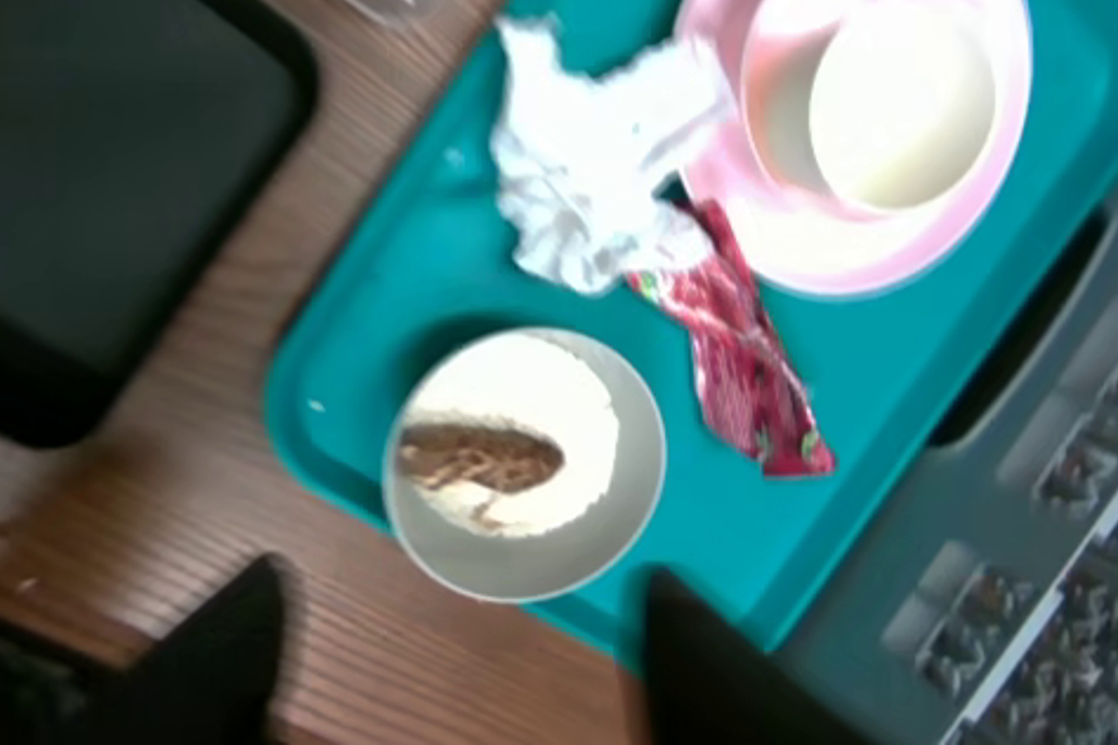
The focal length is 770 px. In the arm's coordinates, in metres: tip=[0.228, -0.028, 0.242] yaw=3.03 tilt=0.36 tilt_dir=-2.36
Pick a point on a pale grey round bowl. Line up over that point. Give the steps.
Pale grey round bowl: pixel (491, 569)
Spot straight below the gripper: (331, 303)
Gap right in the image ≈ 0.065 m
Gap up in the image ≈ -0.116 m
Image right, in the arm's axes = (cos(yaw), sin(yaw)) = (cos(3.03), sin(3.03)) = (-0.994, 0.111)
Image up, in the arm's axes = (-sin(yaw), cos(yaw)) = (-0.111, -0.994)
Move = gap right × image right + gap up × image up = 0.065 × (-0.994, 0.111) + (-0.116) × (-0.111, -0.994) = (-0.052, 0.123) m
Goal = tip + move = (0.228, -0.028) + (-0.052, 0.123) = (0.176, 0.095) m
Length of the move = √((-0.052)² + 0.123²) = 0.134 m
Already lined up (within 0.02 m)? 0.134 ≥ 0.02, so no
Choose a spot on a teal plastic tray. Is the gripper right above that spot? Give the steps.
Teal plastic tray: pixel (423, 288)
Spot straight below the gripper: (331, 303)
Gap right in the image ≈ 0.041 m
Gap up in the image ≈ 0.005 m
Image right, in the arm's axes = (cos(yaw), sin(yaw)) = (cos(3.03), sin(3.03)) = (-0.994, 0.111)
Image up, in the arm's axes = (-sin(yaw), cos(yaw)) = (-0.111, -0.994)
Move = gap right × image right + gap up × image up = 0.041 × (-0.994, 0.111) + 0.005 × (-0.111, -0.994) = (-0.041, 0.000) m
Goal = tip + move = (0.228, -0.028) + (-0.041, 0.000) = (0.187, -0.028) m
Length of the move = √((-0.041)² + 0.000²) = 0.041 m
Lined up (within 0.02 m)? 0.041 ≥ 0.02, so no
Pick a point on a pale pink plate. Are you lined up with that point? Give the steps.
Pale pink plate: pixel (821, 251)
Spot straight below the gripper: (331, 303)
Gap right in the image ≈ 0.229 m
Gap up in the image ≈ 0.021 m
Image right, in the arm's axes = (cos(yaw), sin(yaw)) = (cos(3.03), sin(3.03)) = (-0.994, 0.111)
Image up, in the arm's axes = (-sin(yaw), cos(yaw)) = (-0.111, -0.994)
Move = gap right × image right + gap up × image up = 0.229 × (-0.994, 0.111) + 0.021 × (-0.111, -0.994) = (-0.230, 0.005) m
Goal = tip + move = (0.228, -0.028) + (-0.230, 0.005) = (-0.002, -0.023) m
Length of the move = √((-0.230)² + 0.005²) = 0.230 m
Lined up (within 0.02 m)? 0.230 ≥ 0.02, so no
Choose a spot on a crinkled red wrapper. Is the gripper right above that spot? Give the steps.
Crinkled red wrapper: pixel (753, 394)
Spot straight below the gripper: (331, 303)
Gap right in the image ≈ 0.192 m
Gap up in the image ≈ -0.046 m
Image right, in the arm's axes = (cos(yaw), sin(yaw)) = (cos(3.03), sin(3.03)) = (-0.994, 0.111)
Image up, in the arm's axes = (-sin(yaw), cos(yaw)) = (-0.111, -0.994)
Move = gap right × image right + gap up × image up = 0.192 × (-0.994, 0.111) + (-0.046) × (-0.111, -0.994) = (-0.186, 0.067) m
Goal = tip + move = (0.228, -0.028) + (-0.186, 0.067) = (0.042, 0.039) m
Length of the move = √((-0.186)² + 0.067²) = 0.198 m
Lined up (within 0.02 m)? 0.198 ≥ 0.02, so no
